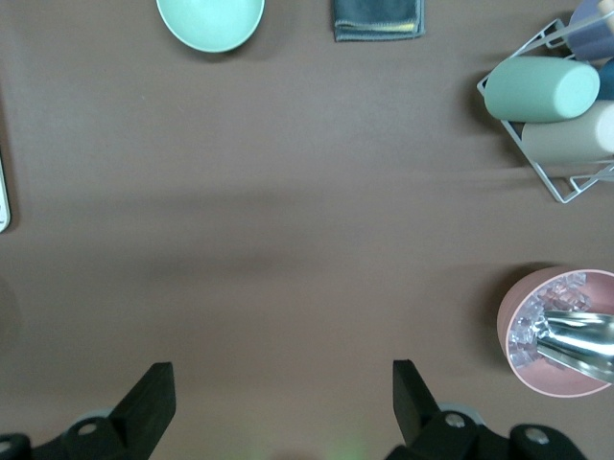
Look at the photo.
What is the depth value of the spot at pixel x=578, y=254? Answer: 23.1in
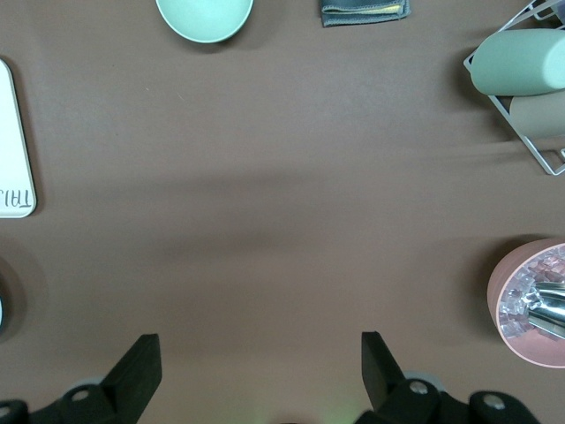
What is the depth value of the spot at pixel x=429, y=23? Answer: 19.3in
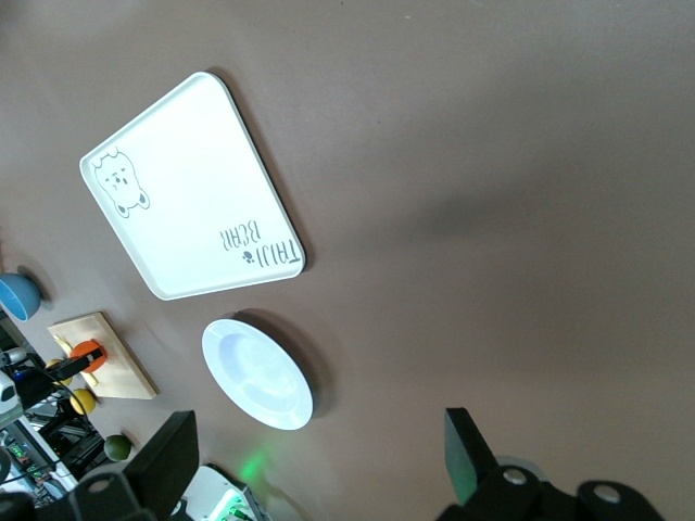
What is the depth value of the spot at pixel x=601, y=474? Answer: 18.3in
